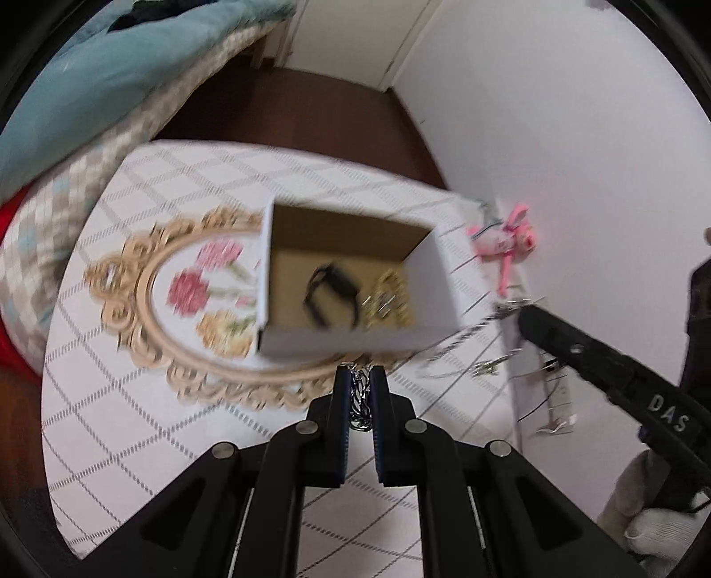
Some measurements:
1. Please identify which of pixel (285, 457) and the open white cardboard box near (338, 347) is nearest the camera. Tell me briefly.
That's pixel (285, 457).
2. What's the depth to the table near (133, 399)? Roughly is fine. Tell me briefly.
The camera is 16 cm from the table near (133, 399).
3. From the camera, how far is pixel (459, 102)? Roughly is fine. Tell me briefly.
Its depth is about 104 cm.
